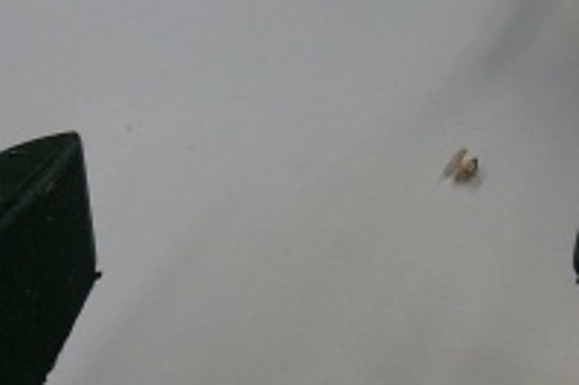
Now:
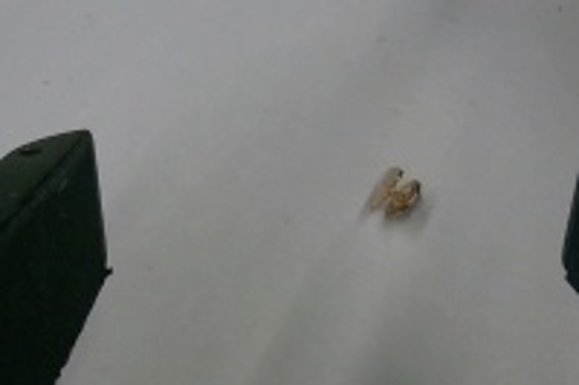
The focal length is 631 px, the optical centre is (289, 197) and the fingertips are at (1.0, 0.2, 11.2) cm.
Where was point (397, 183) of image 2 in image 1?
[462, 158]
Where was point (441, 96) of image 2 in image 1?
[489, 114]
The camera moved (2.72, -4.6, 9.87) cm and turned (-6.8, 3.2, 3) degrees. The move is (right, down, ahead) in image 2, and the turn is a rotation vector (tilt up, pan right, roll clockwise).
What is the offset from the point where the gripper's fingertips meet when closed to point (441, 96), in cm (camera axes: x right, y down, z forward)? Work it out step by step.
Same point in image 1: (489, 114)
Lens distortion: small
Without the rotation = (489, 114) rotated by (6.8, -3.2, -3) degrees = (449, 29)
Parallax in y = 29 − 96 = -67 px
Pixels from centre = 29 − 197 = -168 px
Depth = (focal length × move down − pixels from centre × move ahead) / parallax = (631 × (-4.6) − (-168) × 9.87) / (-67) = (-2902.6 − (-1658.16)) / (-67) = -1244.44 / (-67) = 18.6 cm
Right of the camera = (x − centre x) × depth / focal length = (441 − 289) × 18.6 / 631 = 4.5 cm
Down from the camera = (y − centre y) × depth / focal length = (96 − 197) × 18.6 / 631 = -3.0 cm
Offset = (right, down, depth) − fingertips = (4.5, -3.0, 18.6) − (1.0, 0.2, 11.2) = (3.5, -3.2, 7.4) cm
Between the fingers? no
